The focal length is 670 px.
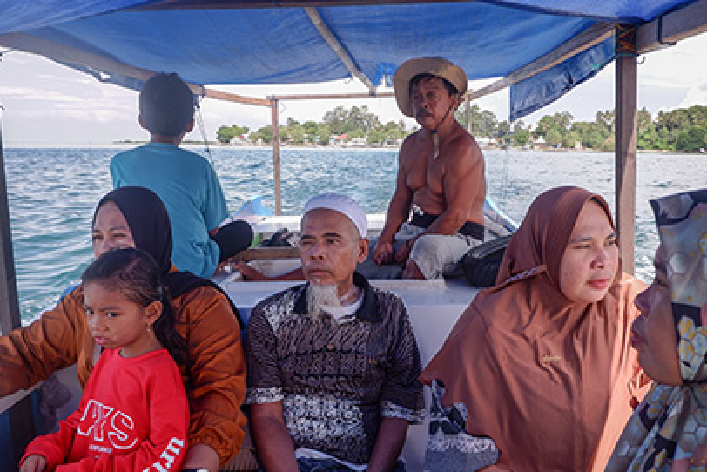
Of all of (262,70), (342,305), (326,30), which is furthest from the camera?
(262,70)

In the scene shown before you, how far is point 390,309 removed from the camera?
204cm

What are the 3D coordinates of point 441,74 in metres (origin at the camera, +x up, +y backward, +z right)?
(0.88, -3.67, 0.48)

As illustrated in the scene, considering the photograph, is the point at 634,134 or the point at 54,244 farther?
the point at 54,244

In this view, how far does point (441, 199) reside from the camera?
3.78 metres

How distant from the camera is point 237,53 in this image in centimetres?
522

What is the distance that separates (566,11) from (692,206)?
2155 mm

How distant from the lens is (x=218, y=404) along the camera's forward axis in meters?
1.85

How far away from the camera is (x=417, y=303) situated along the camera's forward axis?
2502 millimetres

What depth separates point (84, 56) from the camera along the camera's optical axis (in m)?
4.52

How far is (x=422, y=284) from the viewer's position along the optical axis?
2.85 m

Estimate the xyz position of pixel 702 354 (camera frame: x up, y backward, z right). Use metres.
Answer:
(-0.18, -0.96, 0.52)

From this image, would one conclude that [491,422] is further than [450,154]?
No

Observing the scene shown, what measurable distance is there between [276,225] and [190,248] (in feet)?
9.09

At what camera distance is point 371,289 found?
6.73 feet

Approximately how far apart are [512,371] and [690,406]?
624mm

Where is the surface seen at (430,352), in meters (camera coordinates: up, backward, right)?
(-0.43, -2.41, 0.29)

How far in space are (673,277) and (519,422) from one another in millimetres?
753

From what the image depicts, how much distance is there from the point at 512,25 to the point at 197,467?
3.52 meters

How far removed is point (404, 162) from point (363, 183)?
28.1 metres

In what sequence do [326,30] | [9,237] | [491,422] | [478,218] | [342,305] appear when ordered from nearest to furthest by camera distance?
[491,422] < [342,305] < [9,237] < [478,218] < [326,30]

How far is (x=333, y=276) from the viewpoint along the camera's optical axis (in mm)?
1989

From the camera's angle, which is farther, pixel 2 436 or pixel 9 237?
pixel 9 237
